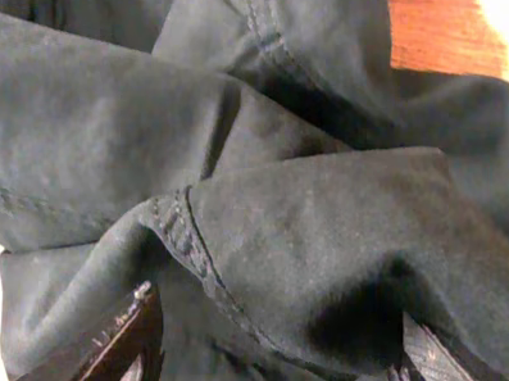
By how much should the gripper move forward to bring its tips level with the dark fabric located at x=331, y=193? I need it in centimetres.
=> 1.2 cm
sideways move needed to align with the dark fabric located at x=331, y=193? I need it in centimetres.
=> 1.2 cm right
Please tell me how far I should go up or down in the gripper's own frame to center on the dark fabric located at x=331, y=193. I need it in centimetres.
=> 2.2 cm up
